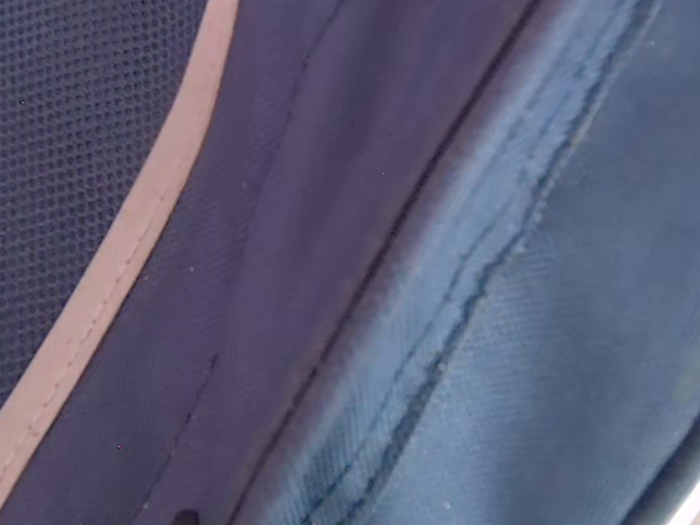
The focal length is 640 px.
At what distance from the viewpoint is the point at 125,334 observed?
0.414 ft

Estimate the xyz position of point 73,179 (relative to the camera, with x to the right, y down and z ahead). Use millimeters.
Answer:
(-60, -16, 129)

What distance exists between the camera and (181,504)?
0.335 ft

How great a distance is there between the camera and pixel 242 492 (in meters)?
0.085

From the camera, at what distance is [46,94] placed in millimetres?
126

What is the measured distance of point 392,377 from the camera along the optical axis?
0.301 ft

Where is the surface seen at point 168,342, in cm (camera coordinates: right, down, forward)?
(-3.6, 1.4, 12.4)

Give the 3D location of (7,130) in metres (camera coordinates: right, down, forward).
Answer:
(-0.073, -0.026, 0.123)

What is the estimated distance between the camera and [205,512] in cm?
9.0

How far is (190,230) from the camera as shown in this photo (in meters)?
0.126

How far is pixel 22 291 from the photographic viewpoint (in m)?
0.126

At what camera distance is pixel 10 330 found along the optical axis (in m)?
0.125
